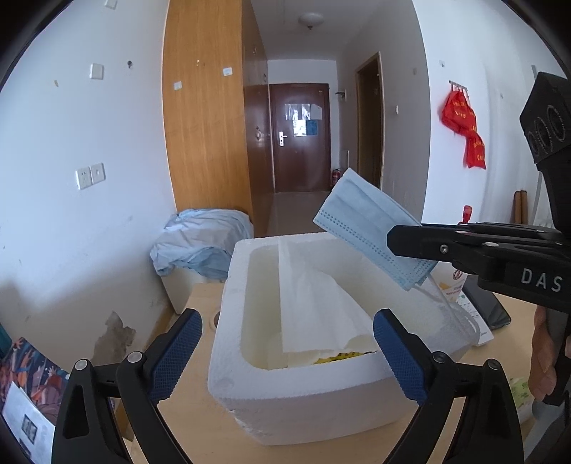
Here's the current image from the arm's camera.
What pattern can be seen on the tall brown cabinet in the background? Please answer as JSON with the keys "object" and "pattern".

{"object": "tall brown cabinet", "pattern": "wood grain"}

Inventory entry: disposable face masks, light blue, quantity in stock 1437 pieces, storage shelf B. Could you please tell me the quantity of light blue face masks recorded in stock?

The recorded quantity in stock is 1437 pieces.

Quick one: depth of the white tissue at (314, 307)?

17.0cm.

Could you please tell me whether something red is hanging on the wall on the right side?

Yes, something red is hanging on the wall on the right.

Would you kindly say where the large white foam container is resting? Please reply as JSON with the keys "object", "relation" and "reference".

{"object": "large white foam container", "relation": "on", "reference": "tan tabletop"}

